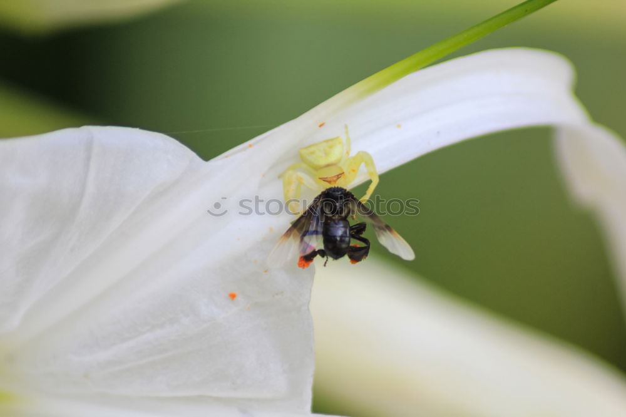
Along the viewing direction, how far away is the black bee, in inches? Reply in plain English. Close to 4.1 in.
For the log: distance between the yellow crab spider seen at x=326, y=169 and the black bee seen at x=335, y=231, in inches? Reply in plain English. That's roughly 0.4 in.
